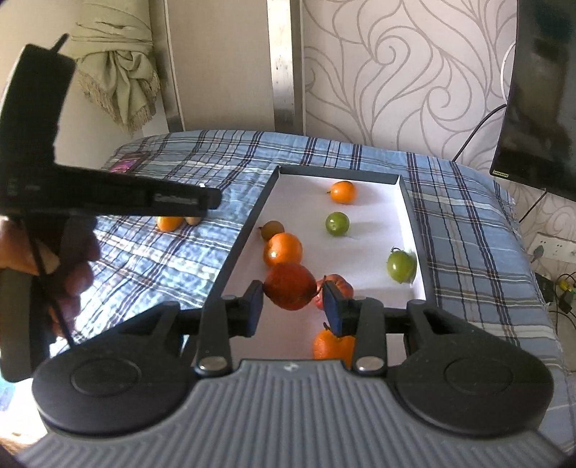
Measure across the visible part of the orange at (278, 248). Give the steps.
True span ≈ 3.6 cm
Edges: (263, 251), (301, 246)
Apparent span = sqrt((301 - 263)^2 + (251 - 246)^2) = 38 px
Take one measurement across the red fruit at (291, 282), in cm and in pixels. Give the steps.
True span ≈ 2.4 cm
Edges: (275, 304), (304, 267)
Apparent span = sqrt((304 - 275)^2 + (304 - 267)^2) = 47 px
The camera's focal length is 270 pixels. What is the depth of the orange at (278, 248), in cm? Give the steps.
Depth = focal length * true span / apparent span = 270 * 3.6 / 38 = 25.6 cm
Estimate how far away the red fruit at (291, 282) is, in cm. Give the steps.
Depth = focal length * true span / apparent span = 270 * 2.4 / 47 = 13.8 cm
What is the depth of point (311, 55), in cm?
51.7
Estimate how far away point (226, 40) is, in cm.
50.1
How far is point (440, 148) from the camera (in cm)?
55.0
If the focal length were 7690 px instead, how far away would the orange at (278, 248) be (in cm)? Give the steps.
Depth = focal length * true span / apparent span = 7690 * 3.6 / 38 = 728.5 cm
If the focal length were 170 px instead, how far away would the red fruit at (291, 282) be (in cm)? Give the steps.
Depth = focal length * true span / apparent span = 170 * 2.4 / 47 = 8.7 cm
